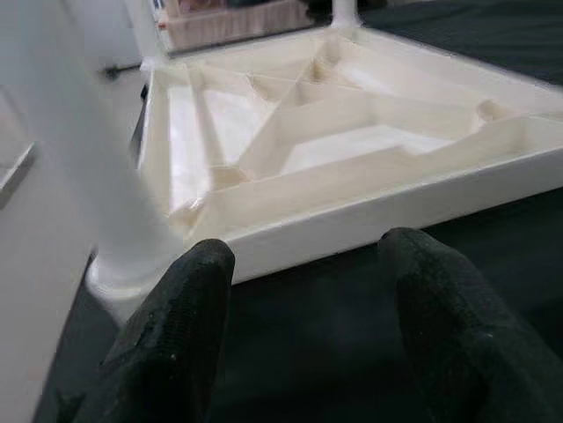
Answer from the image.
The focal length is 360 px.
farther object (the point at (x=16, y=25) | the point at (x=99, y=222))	the point at (x=99, y=222)
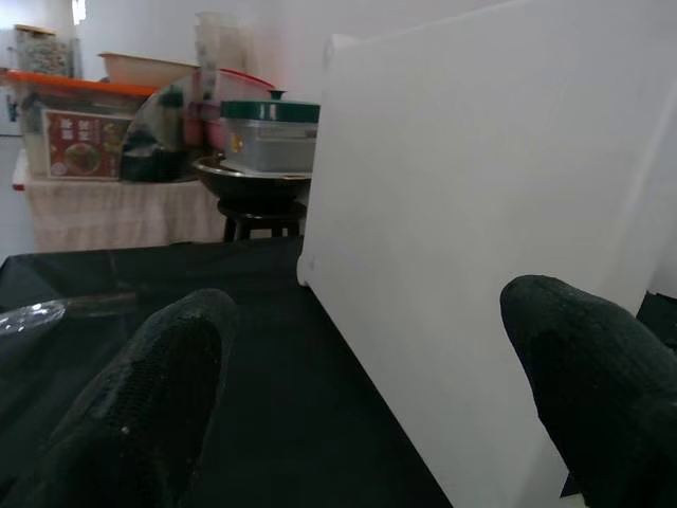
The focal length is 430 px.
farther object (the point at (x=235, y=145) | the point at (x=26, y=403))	the point at (x=235, y=145)
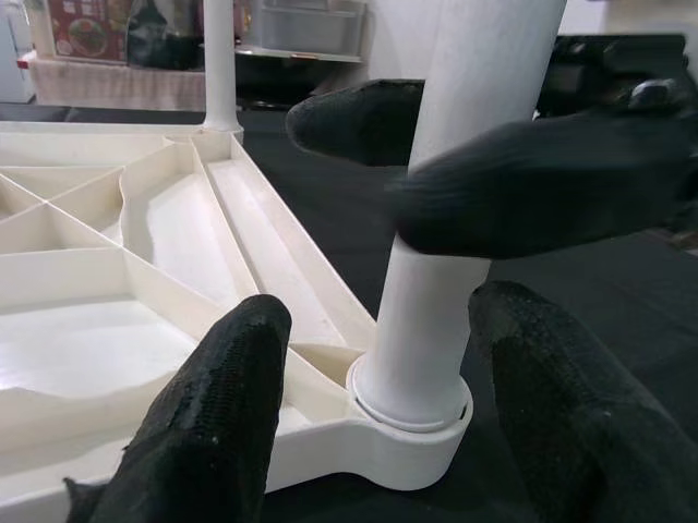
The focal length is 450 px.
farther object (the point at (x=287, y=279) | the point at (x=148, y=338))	the point at (x=287, y=279)
